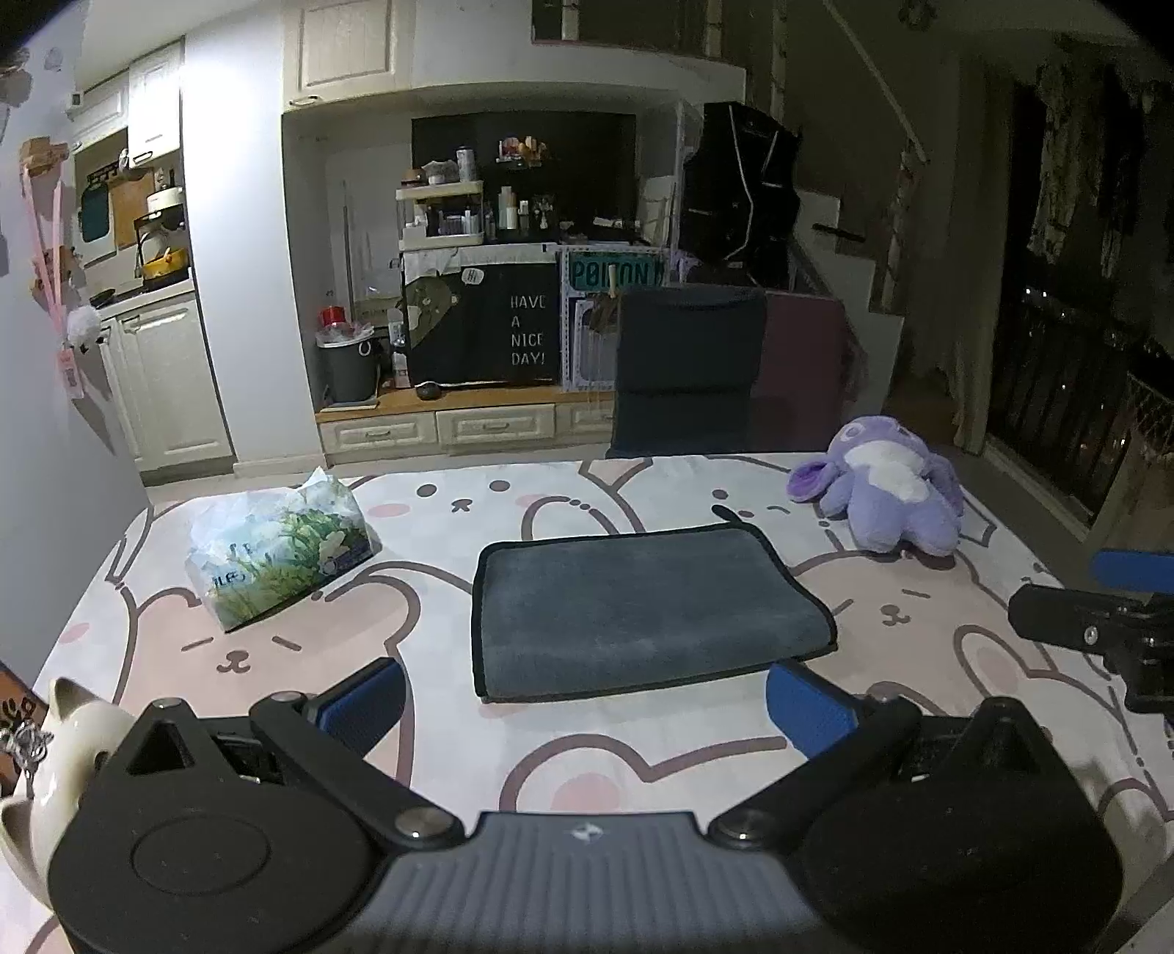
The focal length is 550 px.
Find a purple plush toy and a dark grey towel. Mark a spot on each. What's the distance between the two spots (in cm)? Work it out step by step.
Purple plush toy: at (899, 492), depth ≈ 54.1 cm
Dark grey towel: at (572, 617), depth ≈ 45.5 cm
Offset across the image ≈ 38.0 cm
Depth offset = 54.1 - 45.5 = 8.6 cm
Total distance = sqrt(offset across the image^2 + depth offset^2) = sqrt(38.0^2 + 8.6^2) = 39.0 cm
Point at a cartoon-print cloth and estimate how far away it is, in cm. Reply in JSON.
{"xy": [927, 634], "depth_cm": 45.4}
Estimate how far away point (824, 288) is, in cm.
199.4
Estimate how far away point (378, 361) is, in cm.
212.1
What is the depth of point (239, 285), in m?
1.63
